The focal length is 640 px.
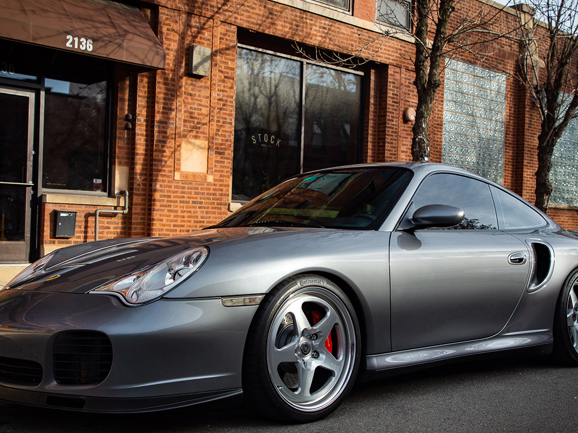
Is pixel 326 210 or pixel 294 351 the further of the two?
pixel 326 210

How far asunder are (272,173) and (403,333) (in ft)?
26.2

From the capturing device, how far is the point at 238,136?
429 inches

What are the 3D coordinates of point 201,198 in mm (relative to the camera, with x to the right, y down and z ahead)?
(-1404, -290, 10264)

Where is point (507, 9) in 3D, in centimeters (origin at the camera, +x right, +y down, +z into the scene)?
(492, -468, 1465)

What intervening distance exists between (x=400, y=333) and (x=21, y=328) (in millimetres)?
1988

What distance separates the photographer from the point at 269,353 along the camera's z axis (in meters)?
3.06

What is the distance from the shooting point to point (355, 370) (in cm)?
341

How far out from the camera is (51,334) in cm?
282

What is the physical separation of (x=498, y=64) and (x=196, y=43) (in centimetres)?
780

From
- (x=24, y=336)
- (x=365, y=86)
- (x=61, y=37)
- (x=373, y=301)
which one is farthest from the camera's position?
(x=365, y=86)

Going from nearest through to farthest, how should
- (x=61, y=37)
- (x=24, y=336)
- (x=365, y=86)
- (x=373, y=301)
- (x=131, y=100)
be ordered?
(x=24, y=336), (x=373, y=301), (x=61, y=37), (x=131, y=100), (x=365, y=86)

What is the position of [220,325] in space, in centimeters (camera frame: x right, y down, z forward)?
(-31, 50, 292)

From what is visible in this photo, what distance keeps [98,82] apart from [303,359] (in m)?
7.62

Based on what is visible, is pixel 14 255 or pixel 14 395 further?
pixel 14 255

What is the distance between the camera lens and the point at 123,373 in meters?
2.75

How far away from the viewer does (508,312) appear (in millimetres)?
4237

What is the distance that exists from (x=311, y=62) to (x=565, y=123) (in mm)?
4546

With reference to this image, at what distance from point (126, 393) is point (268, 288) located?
0.81 meters

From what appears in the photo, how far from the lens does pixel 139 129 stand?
9700 millimetres

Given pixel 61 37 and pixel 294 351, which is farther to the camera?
pixel 61 37

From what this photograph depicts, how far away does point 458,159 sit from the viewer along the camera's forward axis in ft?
46.1

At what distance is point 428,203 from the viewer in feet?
13.5
